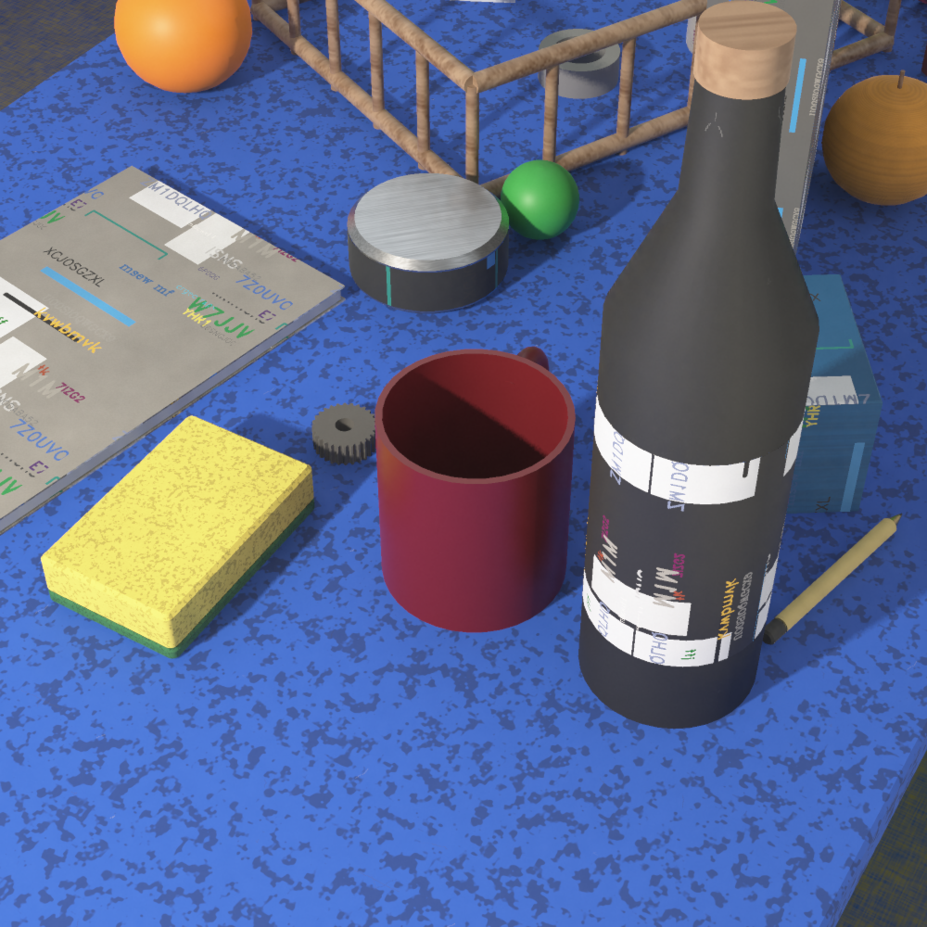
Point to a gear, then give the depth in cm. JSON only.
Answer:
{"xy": [344, 434], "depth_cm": 82.6}

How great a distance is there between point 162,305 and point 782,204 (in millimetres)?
319

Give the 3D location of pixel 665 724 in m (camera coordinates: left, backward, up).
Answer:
(-0.083, -0.715, -0.107)

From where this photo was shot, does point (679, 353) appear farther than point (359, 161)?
No

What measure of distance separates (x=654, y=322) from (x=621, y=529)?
97 millimetres

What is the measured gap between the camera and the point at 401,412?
751 mm

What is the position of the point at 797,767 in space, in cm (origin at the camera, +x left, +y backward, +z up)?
(-13.4, -70.3, -12.2)

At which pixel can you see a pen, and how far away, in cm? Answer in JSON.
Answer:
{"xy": [830, 579], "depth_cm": 76.6}

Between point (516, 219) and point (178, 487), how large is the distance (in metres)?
0.26

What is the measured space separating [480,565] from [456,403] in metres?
0.08

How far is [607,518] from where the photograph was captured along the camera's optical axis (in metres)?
0.66

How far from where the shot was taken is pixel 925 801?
1670mm

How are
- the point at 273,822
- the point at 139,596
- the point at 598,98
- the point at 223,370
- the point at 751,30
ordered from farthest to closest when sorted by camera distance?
the point at 598,98 → the point at 223,370 → the point at 139,596 → the point at 273,822 → the point at 751,30

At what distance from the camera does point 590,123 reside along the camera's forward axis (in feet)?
3.41

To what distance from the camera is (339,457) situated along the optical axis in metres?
0.82

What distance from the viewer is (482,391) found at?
0.76 m

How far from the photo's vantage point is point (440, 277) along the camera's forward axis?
0.89 m

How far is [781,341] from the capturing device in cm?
58.8
